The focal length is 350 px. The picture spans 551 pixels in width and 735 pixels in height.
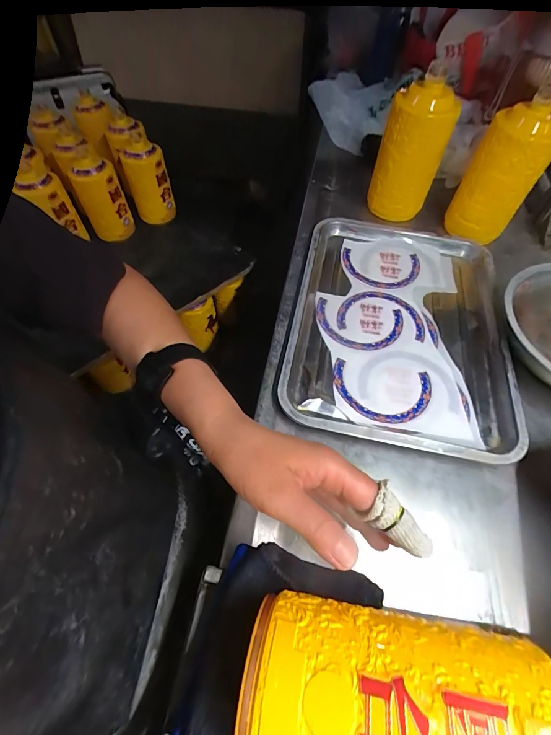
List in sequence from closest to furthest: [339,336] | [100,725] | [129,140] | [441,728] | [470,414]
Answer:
[441,728]
[100,725]
[470,414]
[339,336]
[129,140]

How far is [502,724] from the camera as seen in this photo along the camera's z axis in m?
0.15

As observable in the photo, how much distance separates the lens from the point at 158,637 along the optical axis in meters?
0.30

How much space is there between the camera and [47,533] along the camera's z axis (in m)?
0.15

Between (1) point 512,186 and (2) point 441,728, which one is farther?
(1) point 512,186

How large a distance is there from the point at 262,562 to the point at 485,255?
1.735ft

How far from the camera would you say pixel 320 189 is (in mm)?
602

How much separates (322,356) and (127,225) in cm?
61.9

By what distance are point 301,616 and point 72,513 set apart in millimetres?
135

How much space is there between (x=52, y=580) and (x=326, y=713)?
0.536 feet

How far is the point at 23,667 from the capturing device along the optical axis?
0.18 metres

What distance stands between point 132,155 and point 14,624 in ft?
2.62

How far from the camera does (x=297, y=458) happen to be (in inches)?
9.31

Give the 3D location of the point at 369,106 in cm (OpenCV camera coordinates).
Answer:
(19.3, -53.2, 71.5)

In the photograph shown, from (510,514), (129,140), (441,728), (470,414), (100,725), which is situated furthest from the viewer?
(129,140)

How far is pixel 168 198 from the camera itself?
0.81m

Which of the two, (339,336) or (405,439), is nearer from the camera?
(405,439)

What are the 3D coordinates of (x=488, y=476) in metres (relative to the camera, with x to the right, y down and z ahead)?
(0.220, 0.113, 0.363)

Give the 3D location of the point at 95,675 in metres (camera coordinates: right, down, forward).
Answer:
(-0.114, 0.195, 0.222)

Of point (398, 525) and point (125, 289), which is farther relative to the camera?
point (125, 289)

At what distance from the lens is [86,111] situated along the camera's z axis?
0.80 m

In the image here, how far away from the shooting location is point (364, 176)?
69.6 centimetres

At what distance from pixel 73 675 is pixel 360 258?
538mm
